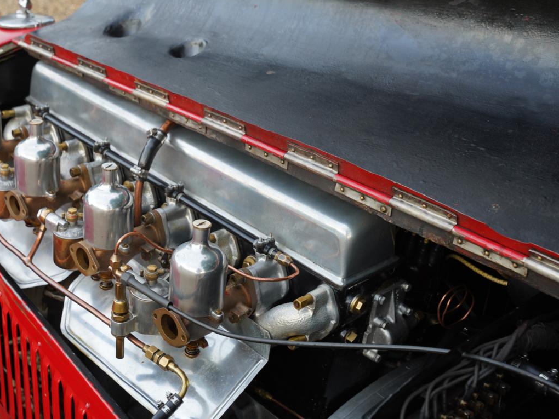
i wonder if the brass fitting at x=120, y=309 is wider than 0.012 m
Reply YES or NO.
YES.
